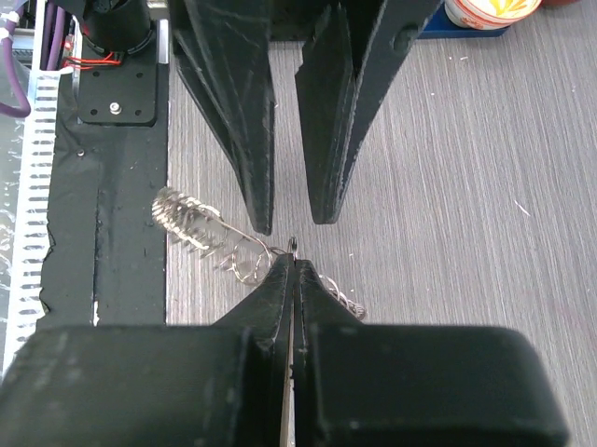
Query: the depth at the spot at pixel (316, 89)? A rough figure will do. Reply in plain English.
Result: In camera coordinates, the spot at pixel (316, 89) has a depth of 14 centimetres.
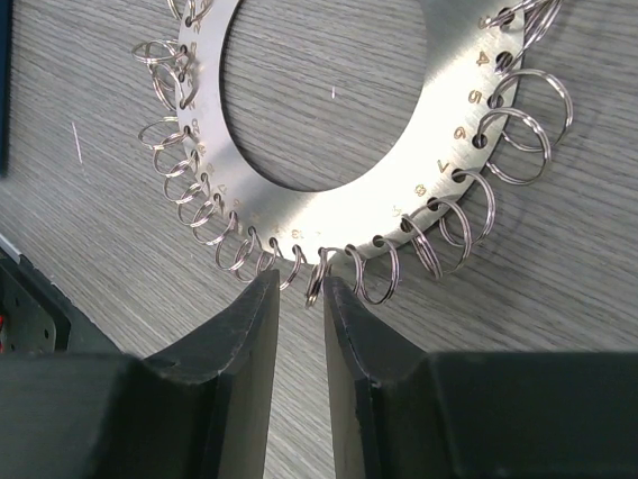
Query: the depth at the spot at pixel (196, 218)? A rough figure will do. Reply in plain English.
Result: In camera coordinates, the spot at pixel (196, 218) has a depth of 20 centimetres.
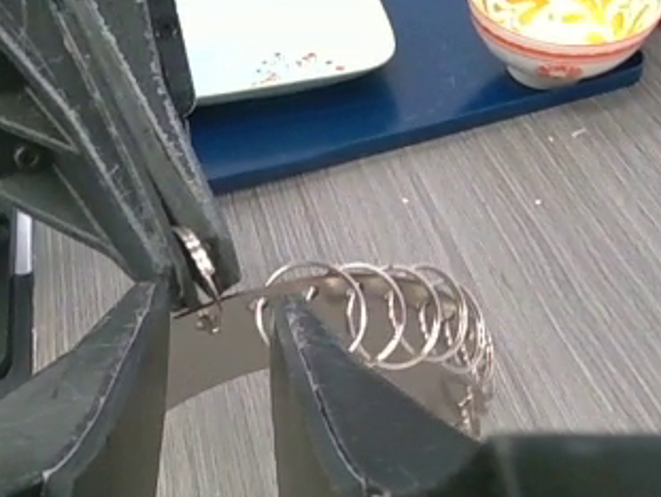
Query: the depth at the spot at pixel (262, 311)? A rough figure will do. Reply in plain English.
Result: In camera coordinates, the spot at pixel (262, 311) has a depth of 17 centimetres.
